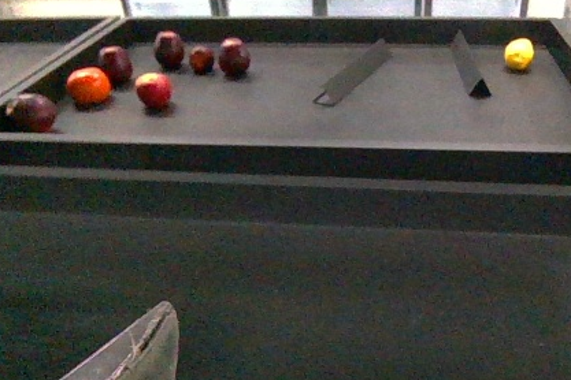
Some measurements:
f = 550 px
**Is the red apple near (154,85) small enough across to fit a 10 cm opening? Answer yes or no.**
yes

